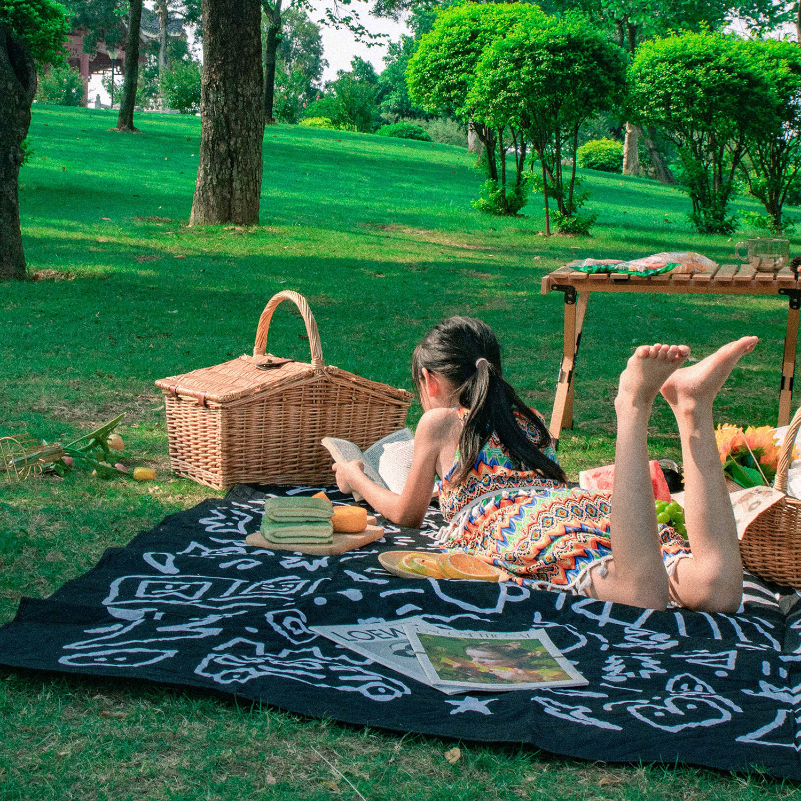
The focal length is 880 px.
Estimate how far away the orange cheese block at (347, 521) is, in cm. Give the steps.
Edge pixels: (331, 519), (367, 519)
Real span ≈ 15.4 cm
Span in the image = 367 − 331 = 36 px
Distance = focal length × real span / span in the image = 880 × 15.4 / 36 = 376.4 cm
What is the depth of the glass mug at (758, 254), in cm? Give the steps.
Edge pixels: (734, 253), (789, 255)
Real span ≈ 32.8 cm
Span in the image = √((789 − 734)² + (255 − 253)²) = 55 px
Distance = focal length × real span / span in the image = 880 × 32.8 / 55 = 524.8 cm
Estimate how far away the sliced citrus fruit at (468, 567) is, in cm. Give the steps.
Edge pixels: (441, 567), (505, 572)
Real span ≈ 23.9 cm
Span in the image = √((505 − 441)² + (572 − 567)²) = 64 px
Distance = focal length × real span / span in the image = 880 × 23.9 / 64 = 328.6 cm
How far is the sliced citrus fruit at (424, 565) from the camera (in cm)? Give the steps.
Edge pixels: (397, 565), (444, 571)
Real span ≈ 17.8 cm
Span in the image = √((444 − 397)² + (571 − 565)²) = 47 px
Distance = focal length × real span / span in the image = 880 × 17.8 / 47 = 333.3 cm
